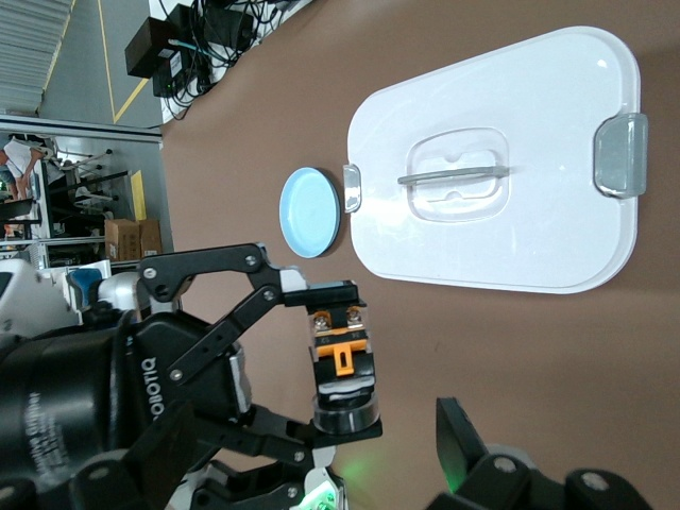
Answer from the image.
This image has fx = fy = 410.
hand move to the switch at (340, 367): right by 1 cm, up by 0 cm, forward by 4 cm
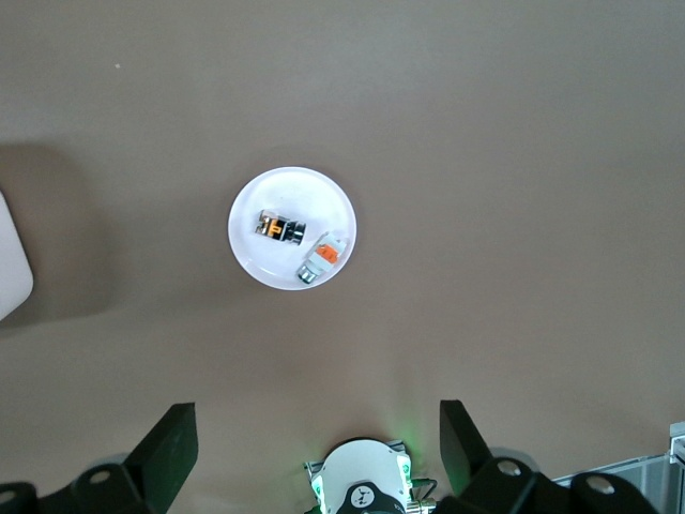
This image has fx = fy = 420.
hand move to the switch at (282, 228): left by 7 cm, up by 5 cm, forward by 43 cm
